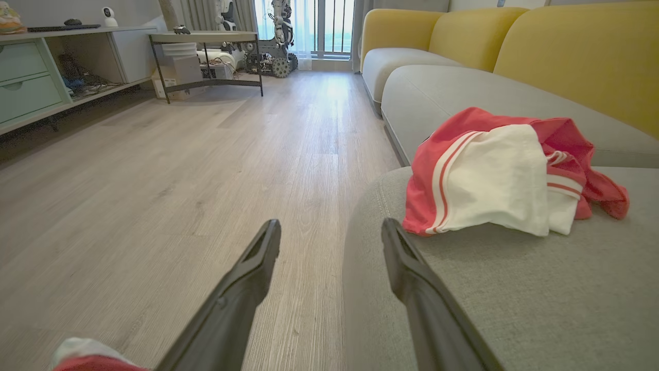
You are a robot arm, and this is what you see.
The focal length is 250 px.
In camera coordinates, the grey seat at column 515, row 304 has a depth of 21 centimeters.
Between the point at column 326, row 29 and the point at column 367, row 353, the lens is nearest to the point at column 367, row 353.
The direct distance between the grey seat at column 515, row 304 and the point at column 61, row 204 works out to 133 centimeters.
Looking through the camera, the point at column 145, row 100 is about 205 centimeters away.
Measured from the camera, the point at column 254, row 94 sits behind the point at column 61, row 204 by 136 centimeters.
